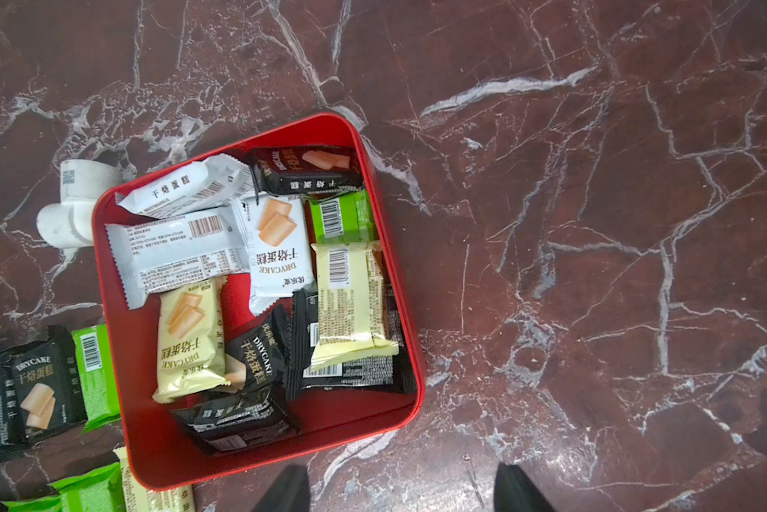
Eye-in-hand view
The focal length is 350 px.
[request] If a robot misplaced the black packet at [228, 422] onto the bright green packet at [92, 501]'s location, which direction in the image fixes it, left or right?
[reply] right
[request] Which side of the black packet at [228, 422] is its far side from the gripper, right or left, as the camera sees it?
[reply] left
